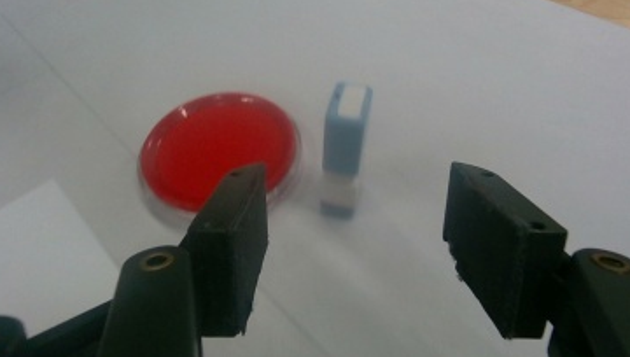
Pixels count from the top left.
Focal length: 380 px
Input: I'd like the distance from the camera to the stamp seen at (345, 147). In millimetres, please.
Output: 147 mm.
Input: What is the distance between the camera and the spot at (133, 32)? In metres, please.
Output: 0.275 m.
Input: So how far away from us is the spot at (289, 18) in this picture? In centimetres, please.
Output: 27.8 cm.
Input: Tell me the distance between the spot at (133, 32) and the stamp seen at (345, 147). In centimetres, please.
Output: 21.4 cm.
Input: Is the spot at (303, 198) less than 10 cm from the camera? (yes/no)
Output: No.
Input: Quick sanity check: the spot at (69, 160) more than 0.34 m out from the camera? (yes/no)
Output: No.
